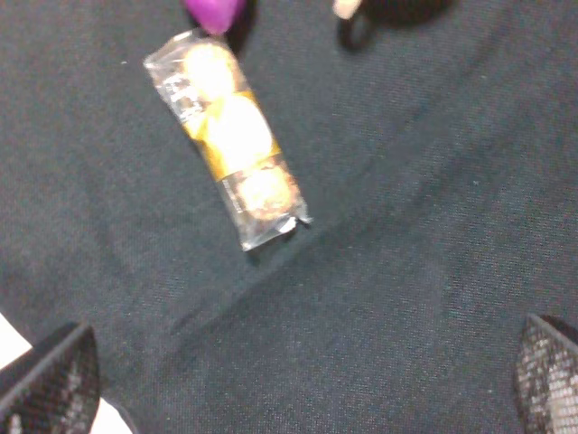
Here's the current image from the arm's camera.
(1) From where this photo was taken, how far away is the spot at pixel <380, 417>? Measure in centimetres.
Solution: 37.6
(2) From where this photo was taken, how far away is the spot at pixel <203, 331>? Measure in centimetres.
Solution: 36.4
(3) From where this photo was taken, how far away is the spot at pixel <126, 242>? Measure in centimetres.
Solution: 35.9
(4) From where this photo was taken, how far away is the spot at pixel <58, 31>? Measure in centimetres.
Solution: 34.8
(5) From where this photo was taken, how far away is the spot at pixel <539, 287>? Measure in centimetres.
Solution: 37.3
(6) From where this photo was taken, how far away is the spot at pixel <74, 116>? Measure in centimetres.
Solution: 35.3
